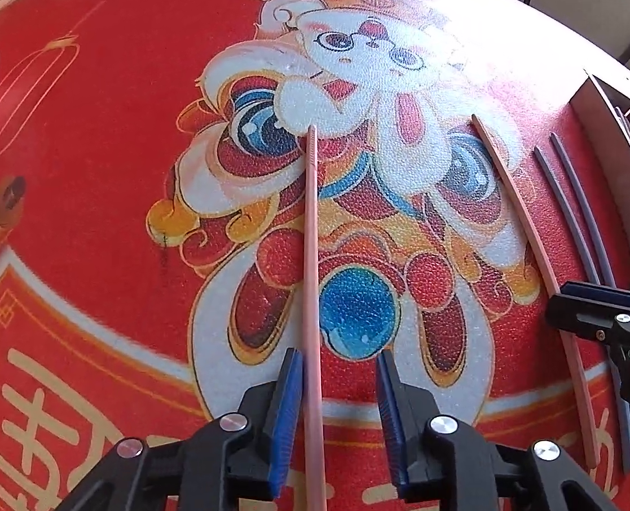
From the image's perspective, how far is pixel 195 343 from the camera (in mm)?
129

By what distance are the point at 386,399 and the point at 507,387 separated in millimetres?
84

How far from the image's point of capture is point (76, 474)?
0.321 ft

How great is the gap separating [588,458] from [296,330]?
171 mm

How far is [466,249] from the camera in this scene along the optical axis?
0.16 meters

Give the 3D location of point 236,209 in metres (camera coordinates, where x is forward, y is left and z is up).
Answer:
(0.154, 0.036, 0.021)

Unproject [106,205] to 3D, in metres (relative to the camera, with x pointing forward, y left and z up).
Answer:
(0.148, 0.103, 0.025)

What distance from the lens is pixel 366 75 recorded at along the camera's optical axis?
0.674 ft

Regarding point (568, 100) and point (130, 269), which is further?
point (568, 100)

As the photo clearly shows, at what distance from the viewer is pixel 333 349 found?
134 millimetres

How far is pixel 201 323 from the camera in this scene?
13.3 cm

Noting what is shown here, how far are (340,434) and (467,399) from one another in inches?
2.27

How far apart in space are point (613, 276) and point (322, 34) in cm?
27.0

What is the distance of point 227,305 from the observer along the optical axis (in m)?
0.14

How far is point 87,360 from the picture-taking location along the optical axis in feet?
0.39

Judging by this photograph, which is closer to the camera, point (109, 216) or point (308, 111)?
point (109, 216)

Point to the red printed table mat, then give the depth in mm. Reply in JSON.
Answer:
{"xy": [74, 176], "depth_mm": 153}

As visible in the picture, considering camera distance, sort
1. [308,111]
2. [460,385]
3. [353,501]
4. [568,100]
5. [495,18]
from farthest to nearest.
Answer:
[495,18] > [568,100] > [308,111] > [460,385] > [353,501]
